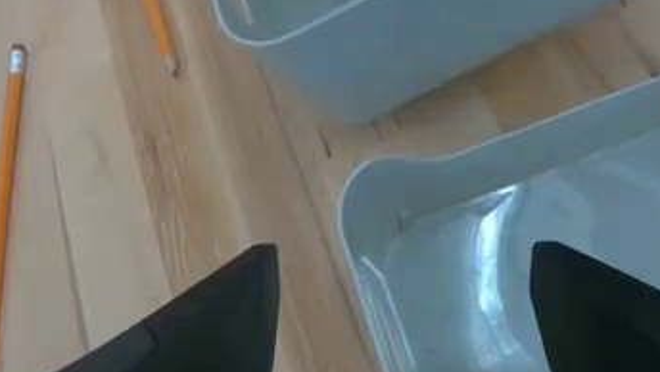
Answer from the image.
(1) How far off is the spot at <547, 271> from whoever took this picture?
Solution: 9.9 cm
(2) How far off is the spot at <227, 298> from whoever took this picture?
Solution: 8.3 cm
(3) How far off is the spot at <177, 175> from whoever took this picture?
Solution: 31.8 cm
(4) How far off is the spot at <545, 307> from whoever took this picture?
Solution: 10.0 cm
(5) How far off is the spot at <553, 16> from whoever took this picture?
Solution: 25.3 cm
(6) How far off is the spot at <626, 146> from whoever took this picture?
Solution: 28.0 cm
